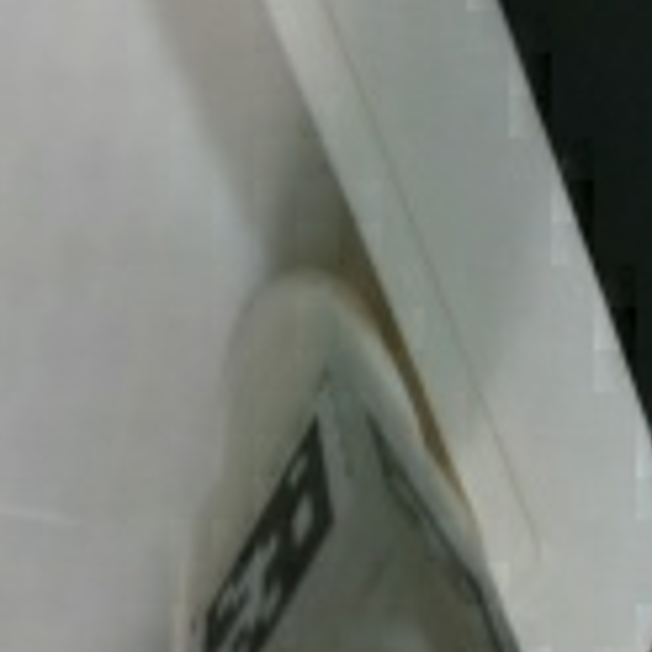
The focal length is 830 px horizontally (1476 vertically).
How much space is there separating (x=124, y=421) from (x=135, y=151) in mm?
28

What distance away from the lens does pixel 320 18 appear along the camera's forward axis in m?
0.122

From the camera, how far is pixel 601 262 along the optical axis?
162 mm

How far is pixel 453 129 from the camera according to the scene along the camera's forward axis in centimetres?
12.6

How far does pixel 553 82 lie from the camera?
15.6 centimetres

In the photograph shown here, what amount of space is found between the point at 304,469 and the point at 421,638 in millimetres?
37

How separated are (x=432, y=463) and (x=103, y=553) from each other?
0.064m

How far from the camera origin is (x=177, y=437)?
0.504 feet

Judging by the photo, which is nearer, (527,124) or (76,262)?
(527,124)

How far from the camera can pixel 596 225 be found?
16.1 centimetres

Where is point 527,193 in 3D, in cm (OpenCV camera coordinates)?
(3.1, -1.1, 12.8)

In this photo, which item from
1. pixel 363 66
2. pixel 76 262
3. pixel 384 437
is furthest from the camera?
pixel 76 262

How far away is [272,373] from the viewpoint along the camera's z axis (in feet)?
0.410

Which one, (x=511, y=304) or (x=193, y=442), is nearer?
(x=511, y=304)

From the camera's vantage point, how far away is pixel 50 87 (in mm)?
144

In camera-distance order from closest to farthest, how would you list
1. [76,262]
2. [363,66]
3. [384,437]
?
1. [384,437]
2. [363,66]
3. [76,262]

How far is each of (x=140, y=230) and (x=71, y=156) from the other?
0.54 inches

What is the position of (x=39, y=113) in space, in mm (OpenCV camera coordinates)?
(-49, -21, 144)

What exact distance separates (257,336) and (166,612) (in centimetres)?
3.9

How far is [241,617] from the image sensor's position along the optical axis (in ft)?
0.301

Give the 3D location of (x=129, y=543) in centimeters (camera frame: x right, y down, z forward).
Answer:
(-3.7, 2.3, 15.5)

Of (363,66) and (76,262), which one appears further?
(76,262)
